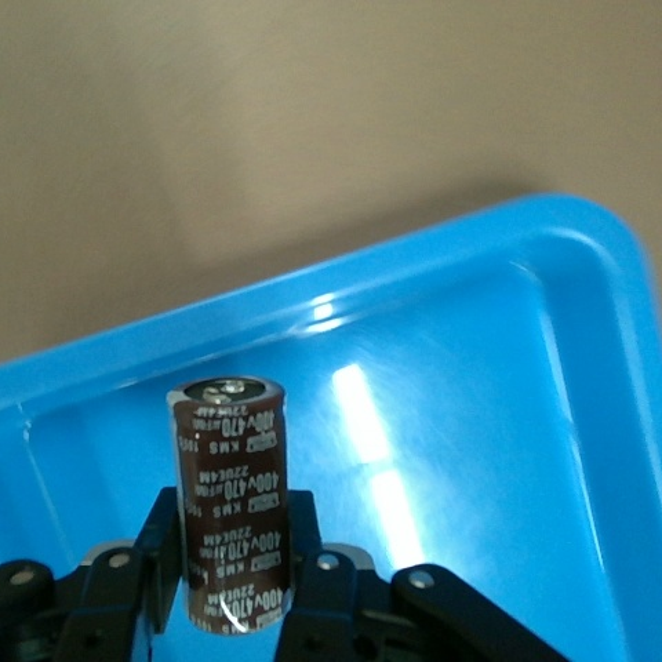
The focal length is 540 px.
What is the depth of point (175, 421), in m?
0.13
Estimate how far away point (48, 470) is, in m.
0.21
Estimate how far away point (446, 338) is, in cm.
21.5
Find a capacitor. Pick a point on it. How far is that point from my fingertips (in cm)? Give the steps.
Where the fingertips would meet: pixel (235, 539), depth ~ 16.4 cm
Capacitor: pixel (229, 497), depth ~ 12.7 cm
Ahead = object depth - fingertip depth = 12.7 - 16.4 = -3.7 cm
Right of the fingertips ~ 0.1 cm
Down from the fingertips ~ -2.4 cm
Total distance = sqrt(ahead**2 + right**2 + down**2) = sqrt((-3.7)**2 + 0.1**2 + (-2.4)**2) = 4.4 cm
